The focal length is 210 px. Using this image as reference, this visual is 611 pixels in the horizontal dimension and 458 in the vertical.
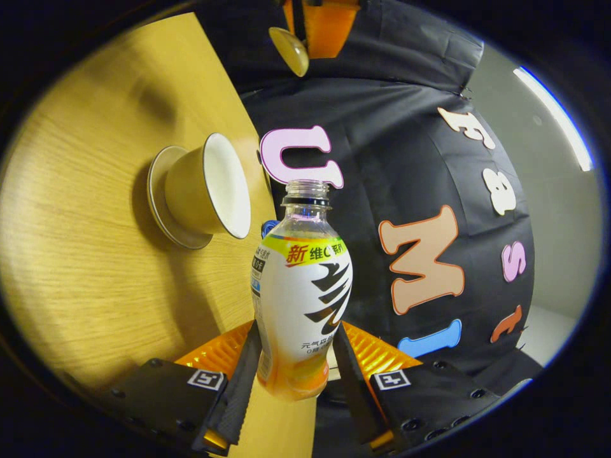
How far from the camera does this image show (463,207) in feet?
1.986

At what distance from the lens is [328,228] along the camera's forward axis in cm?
10.3

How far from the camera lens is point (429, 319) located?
1.731ft

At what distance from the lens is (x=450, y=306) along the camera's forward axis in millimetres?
528

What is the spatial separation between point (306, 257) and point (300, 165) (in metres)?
0.662

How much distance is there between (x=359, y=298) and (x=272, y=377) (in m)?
0.533

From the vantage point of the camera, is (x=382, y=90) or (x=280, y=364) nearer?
(x=280, y=364)

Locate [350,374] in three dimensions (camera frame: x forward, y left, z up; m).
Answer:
(0.072, -0.022, -0.079)

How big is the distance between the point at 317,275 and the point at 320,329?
34mm

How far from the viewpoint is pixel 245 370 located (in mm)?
72

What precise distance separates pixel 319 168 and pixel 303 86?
0.416 m

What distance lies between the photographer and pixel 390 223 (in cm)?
61.6

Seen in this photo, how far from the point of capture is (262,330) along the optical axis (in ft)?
0.324

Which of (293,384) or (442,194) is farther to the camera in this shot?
(442,194)

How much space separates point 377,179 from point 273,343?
0.678 meters

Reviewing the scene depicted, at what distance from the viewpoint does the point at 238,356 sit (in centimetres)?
8.0

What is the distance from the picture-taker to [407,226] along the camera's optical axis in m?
0.606

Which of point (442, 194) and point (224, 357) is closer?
point (224, 357)

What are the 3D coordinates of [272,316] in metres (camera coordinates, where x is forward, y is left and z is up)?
(0.088, 0.016, -0.048)

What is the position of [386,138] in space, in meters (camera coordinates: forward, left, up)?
(0.667, -0.315, 0.395)

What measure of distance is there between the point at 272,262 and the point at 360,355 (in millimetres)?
74
